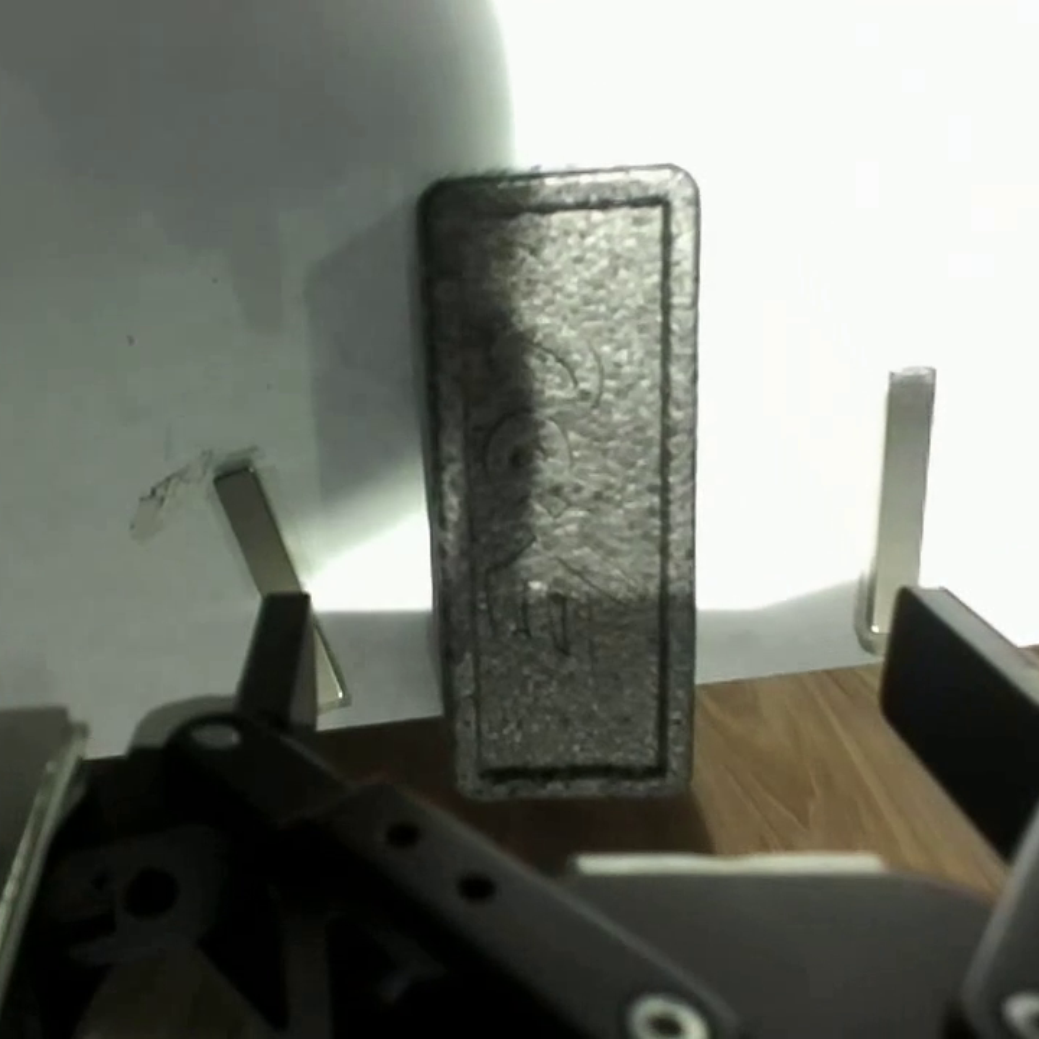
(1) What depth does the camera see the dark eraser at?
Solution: Around 19.6 cm
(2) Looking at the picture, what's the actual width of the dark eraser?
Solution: Around 5.1 cm
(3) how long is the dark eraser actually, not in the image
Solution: Around 12.1 cm
